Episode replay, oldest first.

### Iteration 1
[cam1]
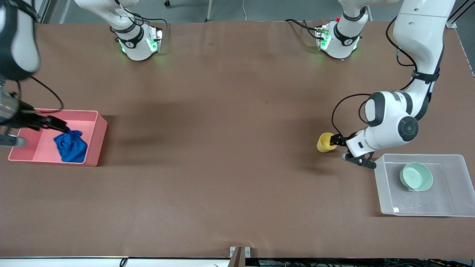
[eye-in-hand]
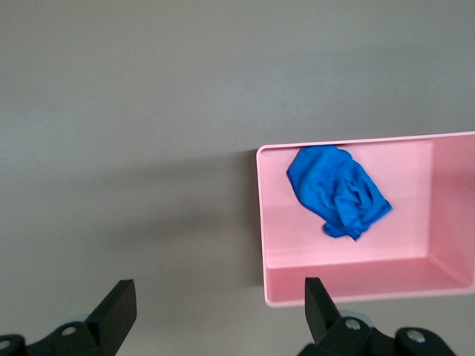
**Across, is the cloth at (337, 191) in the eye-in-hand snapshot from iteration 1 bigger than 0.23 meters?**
No


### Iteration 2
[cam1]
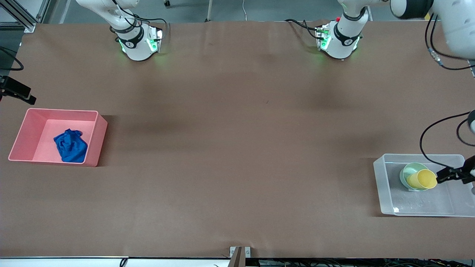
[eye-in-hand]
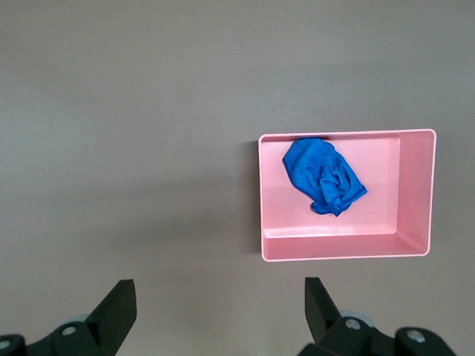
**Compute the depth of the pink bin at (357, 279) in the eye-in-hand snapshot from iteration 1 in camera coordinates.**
About 0.473 meters

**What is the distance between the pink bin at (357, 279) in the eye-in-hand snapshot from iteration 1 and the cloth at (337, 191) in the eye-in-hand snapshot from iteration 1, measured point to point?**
About 0.152 meters

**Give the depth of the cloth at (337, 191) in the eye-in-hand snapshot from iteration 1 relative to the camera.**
About 0.462 meters

